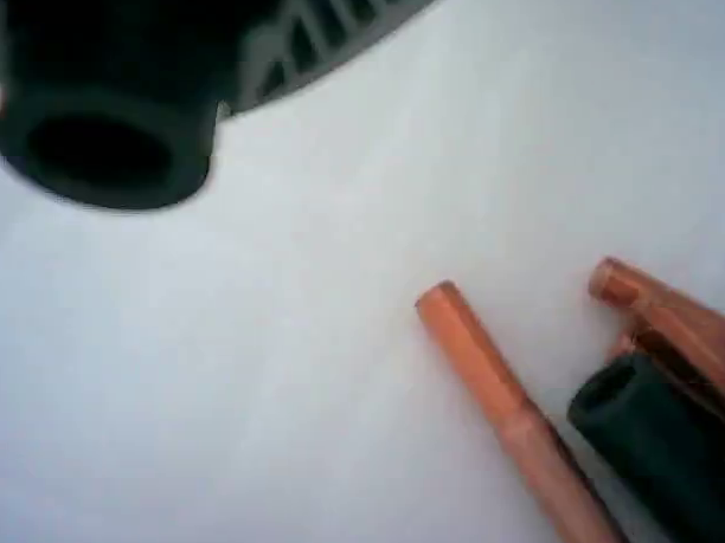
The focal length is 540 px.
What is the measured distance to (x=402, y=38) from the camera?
0.698 feet

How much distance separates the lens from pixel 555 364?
237mm

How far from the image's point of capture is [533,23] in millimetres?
212

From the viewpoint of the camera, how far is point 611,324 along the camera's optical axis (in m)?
0.233

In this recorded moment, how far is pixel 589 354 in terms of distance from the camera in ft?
0.772

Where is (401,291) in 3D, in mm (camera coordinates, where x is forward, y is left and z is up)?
(234, -17, -9)

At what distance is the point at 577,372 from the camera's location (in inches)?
9.32

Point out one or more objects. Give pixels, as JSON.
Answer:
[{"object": "bolt", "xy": [498, 389]}]

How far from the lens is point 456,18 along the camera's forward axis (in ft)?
0.694

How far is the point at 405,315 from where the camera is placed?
235 millimetres

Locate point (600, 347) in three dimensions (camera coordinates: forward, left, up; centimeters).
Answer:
(23.5, -10.3, -3.3)
